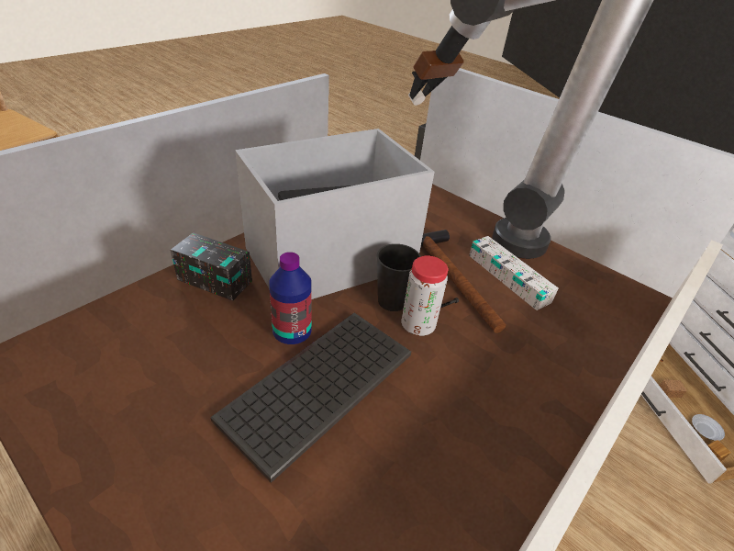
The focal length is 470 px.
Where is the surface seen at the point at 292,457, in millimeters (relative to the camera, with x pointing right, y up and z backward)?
(-99, -242, -621)

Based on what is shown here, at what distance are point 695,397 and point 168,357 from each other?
1.852 meters

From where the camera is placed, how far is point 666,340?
66.4cm

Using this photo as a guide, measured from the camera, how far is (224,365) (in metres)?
0.744

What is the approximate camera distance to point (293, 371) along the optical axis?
0.725 meters

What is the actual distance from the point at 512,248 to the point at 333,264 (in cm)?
41.6

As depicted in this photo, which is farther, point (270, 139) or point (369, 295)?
point (270, 139)

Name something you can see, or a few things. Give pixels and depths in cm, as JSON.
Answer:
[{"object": "bottle", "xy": [291, 301], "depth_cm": 72.6}, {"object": "box", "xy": [513, 273], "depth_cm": 92.4}, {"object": "hammer", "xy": [461, 281], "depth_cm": 91.5}, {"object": "jar", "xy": [424, 295], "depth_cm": 75.9}]

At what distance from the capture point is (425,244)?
3.321 feet

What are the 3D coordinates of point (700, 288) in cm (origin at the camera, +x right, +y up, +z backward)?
(118.1, -4.7, -165.5)

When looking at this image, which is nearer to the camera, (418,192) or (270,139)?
(418,192)

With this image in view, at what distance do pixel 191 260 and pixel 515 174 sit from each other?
33.88 inches

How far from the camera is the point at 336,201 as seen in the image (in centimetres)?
76.7

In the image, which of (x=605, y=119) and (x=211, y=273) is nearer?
(x=211, y=273)

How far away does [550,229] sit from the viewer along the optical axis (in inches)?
49.32

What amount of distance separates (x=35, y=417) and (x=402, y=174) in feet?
2.344

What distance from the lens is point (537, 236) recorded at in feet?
3.374

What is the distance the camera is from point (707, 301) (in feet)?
5.350
